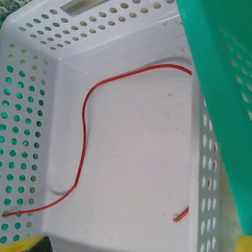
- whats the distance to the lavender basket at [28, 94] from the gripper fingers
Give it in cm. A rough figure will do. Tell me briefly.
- Close to 29 cm.
